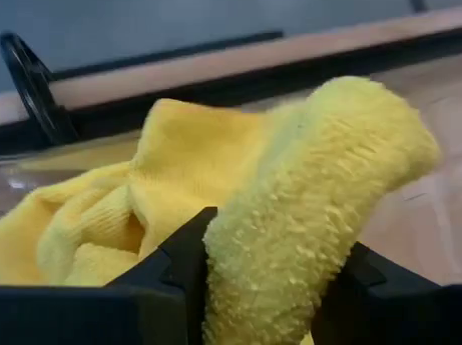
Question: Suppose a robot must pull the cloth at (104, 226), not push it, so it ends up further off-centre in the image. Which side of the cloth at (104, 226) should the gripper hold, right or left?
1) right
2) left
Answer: 2

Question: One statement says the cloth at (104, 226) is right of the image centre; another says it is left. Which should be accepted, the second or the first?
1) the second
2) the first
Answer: 1

